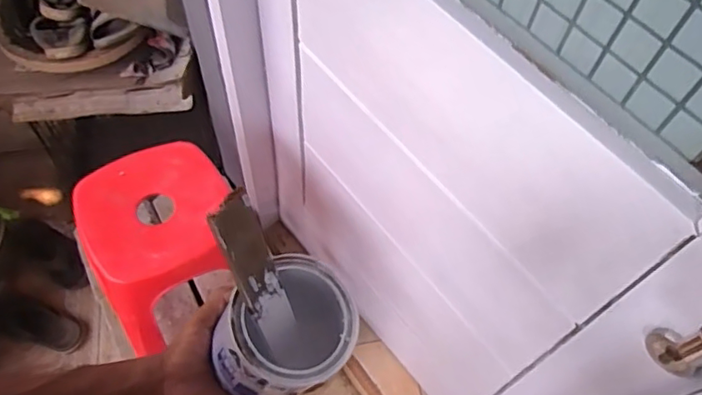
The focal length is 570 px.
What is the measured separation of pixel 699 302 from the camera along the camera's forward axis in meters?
0.51

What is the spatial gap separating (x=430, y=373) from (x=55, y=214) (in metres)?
1.22

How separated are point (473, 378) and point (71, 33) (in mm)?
1186

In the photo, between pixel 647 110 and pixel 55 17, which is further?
pixel 55 17

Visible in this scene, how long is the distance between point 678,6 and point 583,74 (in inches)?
4.22

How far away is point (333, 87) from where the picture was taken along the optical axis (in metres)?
0.97

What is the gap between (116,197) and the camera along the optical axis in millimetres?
988

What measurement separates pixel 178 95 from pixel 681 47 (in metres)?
1.10

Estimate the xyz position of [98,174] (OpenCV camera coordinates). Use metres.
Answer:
(-0.443, -0.040, 0.994)

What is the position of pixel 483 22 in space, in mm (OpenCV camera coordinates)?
(133, -175, 565)

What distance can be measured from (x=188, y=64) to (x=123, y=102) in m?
0.17

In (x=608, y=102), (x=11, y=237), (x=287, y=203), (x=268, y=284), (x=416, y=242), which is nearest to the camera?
(x=268, y=284)

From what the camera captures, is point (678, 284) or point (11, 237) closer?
point (678, 284)

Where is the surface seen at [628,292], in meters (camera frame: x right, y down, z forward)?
(0.285, 0.097, 0.580)

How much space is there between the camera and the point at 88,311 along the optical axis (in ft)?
5.08

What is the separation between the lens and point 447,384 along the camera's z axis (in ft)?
4.33

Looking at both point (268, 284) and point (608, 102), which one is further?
point (608, 102)

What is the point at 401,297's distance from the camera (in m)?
1.37

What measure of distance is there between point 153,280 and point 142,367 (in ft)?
1.47

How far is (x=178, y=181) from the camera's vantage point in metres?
1.01

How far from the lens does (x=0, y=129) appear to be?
1.93 m

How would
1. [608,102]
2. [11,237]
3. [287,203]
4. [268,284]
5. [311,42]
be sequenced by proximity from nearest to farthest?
[268,284], [608,102], [311,42], [287,203], [11,237]

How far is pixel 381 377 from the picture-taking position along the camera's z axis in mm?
1421
